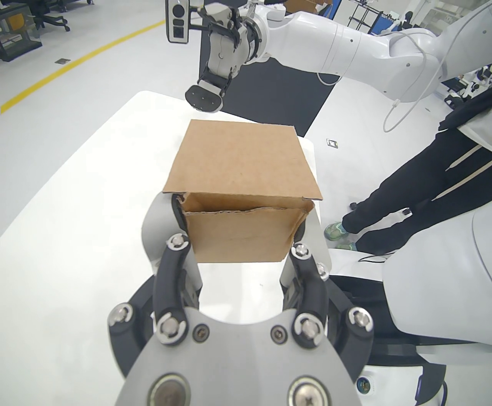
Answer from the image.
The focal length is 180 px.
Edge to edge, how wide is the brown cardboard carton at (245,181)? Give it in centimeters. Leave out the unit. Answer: 8.3
